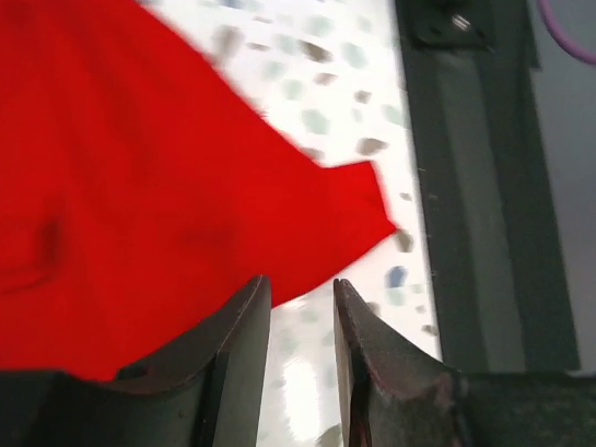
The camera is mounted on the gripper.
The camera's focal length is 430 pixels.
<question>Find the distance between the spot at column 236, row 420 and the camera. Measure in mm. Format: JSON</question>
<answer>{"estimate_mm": 88}</answer>
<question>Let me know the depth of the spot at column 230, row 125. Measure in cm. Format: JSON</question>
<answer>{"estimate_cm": 26.0}</answer>
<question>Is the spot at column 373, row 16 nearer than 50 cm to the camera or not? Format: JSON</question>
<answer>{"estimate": true}</answer>
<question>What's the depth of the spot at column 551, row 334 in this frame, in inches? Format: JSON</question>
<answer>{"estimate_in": 11.6}</answer>
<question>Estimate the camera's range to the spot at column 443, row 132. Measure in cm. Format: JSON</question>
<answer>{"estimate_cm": 29.8}</answer>
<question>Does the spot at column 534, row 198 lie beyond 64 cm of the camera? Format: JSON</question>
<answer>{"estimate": false}</answer>
